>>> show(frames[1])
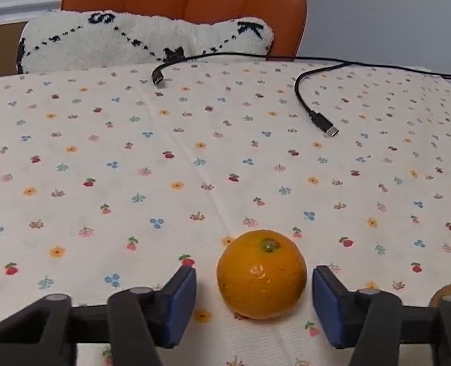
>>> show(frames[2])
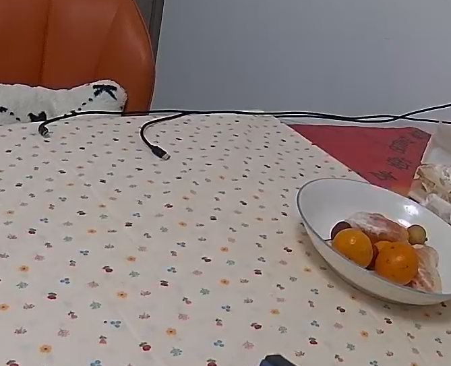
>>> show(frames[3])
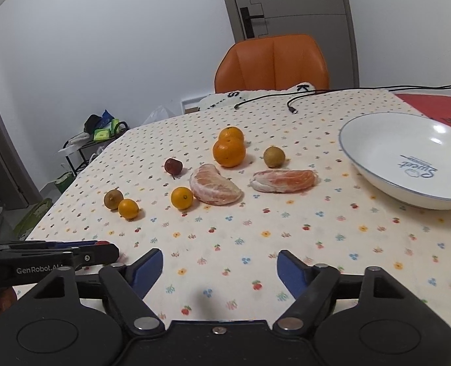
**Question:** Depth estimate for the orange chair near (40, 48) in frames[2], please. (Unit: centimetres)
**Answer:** 101.6

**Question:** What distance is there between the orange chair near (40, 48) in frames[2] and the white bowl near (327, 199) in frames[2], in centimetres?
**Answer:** 75.7

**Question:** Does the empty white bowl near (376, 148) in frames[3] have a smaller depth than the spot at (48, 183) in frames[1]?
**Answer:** No

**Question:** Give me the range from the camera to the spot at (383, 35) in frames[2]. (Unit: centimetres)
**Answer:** 120.3

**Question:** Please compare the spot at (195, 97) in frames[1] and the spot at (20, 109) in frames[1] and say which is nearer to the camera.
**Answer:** spot at (20, 109) in frames[1]

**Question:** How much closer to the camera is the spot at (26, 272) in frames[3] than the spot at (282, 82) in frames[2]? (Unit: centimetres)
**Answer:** 139.5

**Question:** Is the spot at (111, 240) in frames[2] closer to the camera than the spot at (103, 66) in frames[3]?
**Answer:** Yes

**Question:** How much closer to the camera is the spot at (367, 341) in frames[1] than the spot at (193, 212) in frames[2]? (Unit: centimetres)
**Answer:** 43.2

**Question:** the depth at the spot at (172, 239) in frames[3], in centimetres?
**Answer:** 23.9

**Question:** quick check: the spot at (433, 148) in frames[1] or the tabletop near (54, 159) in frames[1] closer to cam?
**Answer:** tabletop near (54, 159) in frames[1]

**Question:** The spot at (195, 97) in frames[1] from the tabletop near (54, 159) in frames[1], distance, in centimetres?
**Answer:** 13.4

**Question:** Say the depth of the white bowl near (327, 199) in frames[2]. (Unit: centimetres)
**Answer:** 54.5

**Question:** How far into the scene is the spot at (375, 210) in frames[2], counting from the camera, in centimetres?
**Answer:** 56.8

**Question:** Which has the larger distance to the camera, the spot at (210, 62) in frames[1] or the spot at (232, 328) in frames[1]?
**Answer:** spot at (210, 62) in frames[1]

